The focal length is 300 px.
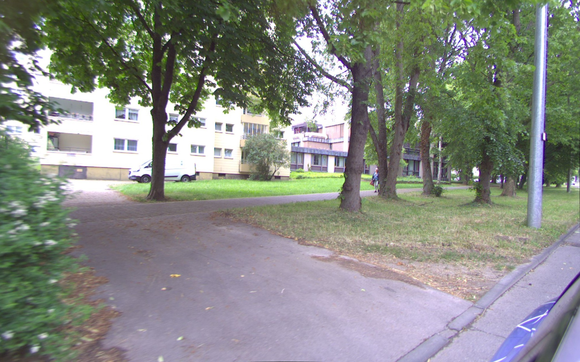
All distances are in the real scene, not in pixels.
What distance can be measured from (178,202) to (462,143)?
711 inches

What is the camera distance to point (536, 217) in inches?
395

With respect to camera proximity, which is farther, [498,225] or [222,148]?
[222,148]

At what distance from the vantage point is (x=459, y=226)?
7844 millimetres

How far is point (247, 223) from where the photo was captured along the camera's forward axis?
7801mm

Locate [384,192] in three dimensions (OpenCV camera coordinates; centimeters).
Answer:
(506, 73, 1537)

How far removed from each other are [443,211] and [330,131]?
4665 centimetres

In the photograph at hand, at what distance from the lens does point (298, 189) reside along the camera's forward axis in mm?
20611

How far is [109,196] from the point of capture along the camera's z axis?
12871 mm

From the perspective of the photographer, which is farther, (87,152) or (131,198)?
(87,152)

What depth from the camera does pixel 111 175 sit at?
1001 inches

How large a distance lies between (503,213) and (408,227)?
590 cm

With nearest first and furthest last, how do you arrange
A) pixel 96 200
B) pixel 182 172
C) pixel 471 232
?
pixel 471 232 → pixel 96 200 → pixel 182 172

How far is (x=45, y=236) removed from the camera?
551cm

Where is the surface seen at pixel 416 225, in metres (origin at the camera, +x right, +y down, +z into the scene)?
(3.37, 1.19, 7.75)

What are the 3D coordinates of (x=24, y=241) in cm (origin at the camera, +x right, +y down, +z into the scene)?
(-454, 107, 520)

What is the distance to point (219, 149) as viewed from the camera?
104 ft

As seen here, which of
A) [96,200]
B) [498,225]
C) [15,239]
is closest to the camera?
[15,239]

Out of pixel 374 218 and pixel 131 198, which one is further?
pixel 131 198

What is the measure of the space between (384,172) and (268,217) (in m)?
9.32

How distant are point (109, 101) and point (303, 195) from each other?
35.2 feet

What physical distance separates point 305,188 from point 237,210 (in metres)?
12.5

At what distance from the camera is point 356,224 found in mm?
7692
